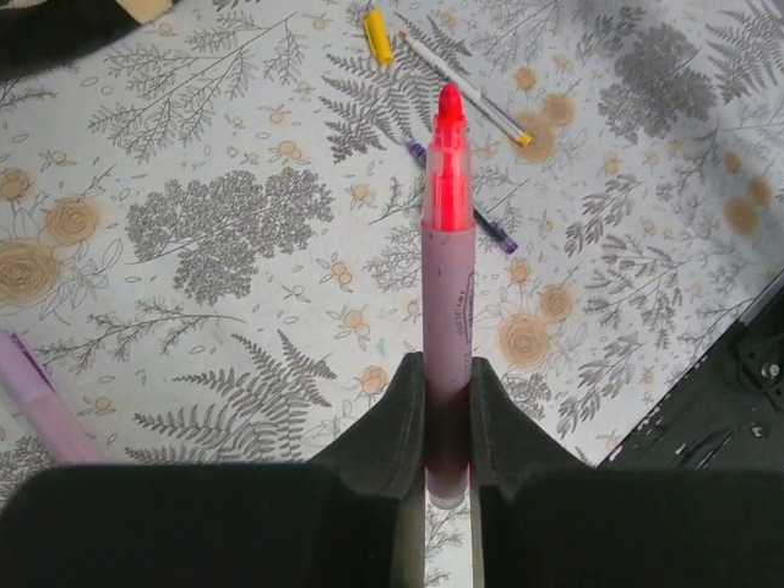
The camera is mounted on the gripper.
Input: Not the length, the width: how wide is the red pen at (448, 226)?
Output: 10 mm
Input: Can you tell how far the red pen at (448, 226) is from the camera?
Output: 101 mm
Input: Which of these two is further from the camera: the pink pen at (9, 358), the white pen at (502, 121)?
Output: The white pen
